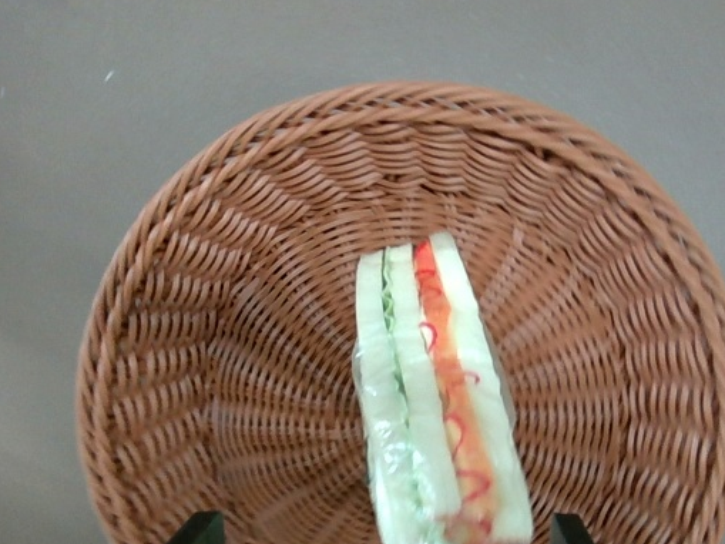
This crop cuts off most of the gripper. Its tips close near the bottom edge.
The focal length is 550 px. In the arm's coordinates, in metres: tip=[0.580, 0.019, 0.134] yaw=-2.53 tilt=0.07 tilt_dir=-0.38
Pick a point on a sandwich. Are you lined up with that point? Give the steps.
Sandwich: pixel (436, 423)
Going straight down, the gripper lands at: (395, 506)
Error right in the picture ≈ 0.012 m
Error up in the picture ≈ 0.022 m
Picture right, in the arm's axes = (cos(yaw), sin(yaw)) = (cos(-2.53), sin(-2.53)) = (-0.819, -0.574)
Picture up, in the arm's axes = (-sin(yaw), cos(yaw)) = (0.574, -0.819)
Move = error right × picture right + error up × picture up = 0.012 × (-0.819, -0.574) + 0.022 × (0.574, -0.819) = (0.003, -0.025) m
Target = tip + move = (0.580, 0.019) + (0.003, -0.025) = (0.583, -0.006) m
Length of the move = √(0.003² + (-0.025)²) = 0.025 m
Lined up (within 0.02 m)? 0.025 ≥ 0.02, so no
